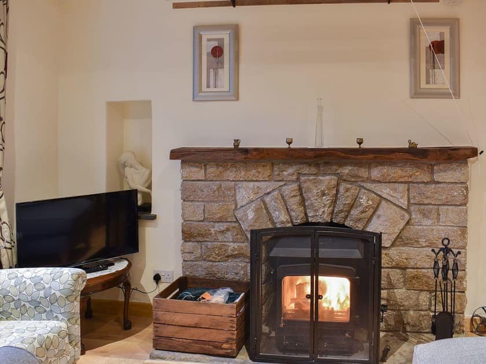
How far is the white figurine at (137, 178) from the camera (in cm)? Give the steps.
Endpoints: (122, 153), (150, 197)
True size ≈ 37.8 cm
Size in pixels = √((150 − 122)² + (197 − 153)²) = 52 px
Focal length ≈ 460 px
Depth = focal length × true size / size in pixels = 460 × 37.8 / 52 = 334.4 cm
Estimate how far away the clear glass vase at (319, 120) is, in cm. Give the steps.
Endpoints: (319, 97), (319, 147)
True size ≈ 32.5 cm
Size in pixels = 147 − 97 = 50 px
Depth = focal length × true size / size in pixels = 460 × 32.5 / 50 = 299.0 cm
